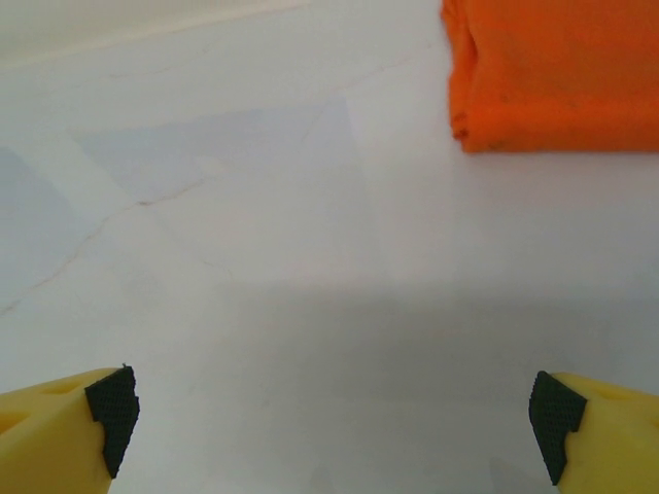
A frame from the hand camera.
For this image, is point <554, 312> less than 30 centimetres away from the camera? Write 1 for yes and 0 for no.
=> 1
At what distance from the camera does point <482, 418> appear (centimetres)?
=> 14.6
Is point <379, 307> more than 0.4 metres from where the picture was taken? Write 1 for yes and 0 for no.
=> 0
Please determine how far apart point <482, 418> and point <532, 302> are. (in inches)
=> 2.1
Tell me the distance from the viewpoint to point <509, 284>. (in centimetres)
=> 17.2
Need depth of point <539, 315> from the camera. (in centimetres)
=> 16.2
